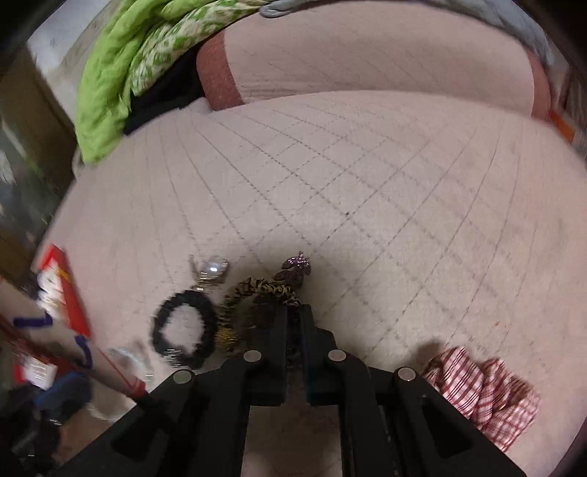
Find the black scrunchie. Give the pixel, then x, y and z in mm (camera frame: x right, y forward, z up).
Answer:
[182, 330], at (-76, 139, -55)

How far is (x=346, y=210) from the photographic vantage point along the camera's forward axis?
0.521 feet

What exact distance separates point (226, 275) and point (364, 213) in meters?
0.11

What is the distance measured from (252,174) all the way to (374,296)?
0.504 ft

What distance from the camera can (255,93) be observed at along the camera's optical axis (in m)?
0.34

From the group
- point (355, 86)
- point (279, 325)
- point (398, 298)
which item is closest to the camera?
point (279, 325)

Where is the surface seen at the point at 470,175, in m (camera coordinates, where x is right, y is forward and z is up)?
(0.165, 0.147, 0.070)

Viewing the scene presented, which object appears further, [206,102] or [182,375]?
[206,102]

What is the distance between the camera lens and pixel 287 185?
185 millimetres

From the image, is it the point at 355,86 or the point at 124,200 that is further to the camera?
the point at 355,86

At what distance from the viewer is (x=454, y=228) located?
13.0cm

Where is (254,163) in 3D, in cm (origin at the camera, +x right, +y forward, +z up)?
(-3.6, 21.4, 9.0)

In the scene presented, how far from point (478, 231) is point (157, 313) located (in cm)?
24.9

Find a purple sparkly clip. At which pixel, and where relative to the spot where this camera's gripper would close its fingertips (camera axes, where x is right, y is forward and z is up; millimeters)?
(293,271), offset (1, 10, 25)

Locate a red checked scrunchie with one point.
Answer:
(484, 396)

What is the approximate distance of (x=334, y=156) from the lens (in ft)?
0.63

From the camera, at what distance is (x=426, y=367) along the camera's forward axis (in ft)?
0.29

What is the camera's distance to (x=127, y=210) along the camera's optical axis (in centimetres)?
24.1

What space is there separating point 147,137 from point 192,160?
0.24m

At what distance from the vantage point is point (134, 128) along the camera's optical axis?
1.313 ft
